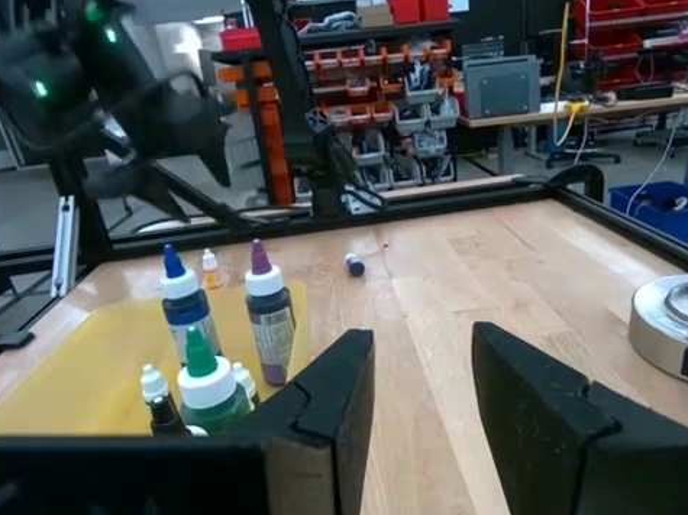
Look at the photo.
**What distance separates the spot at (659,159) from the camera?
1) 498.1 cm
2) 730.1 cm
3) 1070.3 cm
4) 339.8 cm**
4)

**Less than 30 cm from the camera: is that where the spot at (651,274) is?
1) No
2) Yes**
1)

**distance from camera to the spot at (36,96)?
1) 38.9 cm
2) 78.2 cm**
1)

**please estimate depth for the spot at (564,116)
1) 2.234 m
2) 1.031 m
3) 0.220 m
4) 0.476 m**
1)

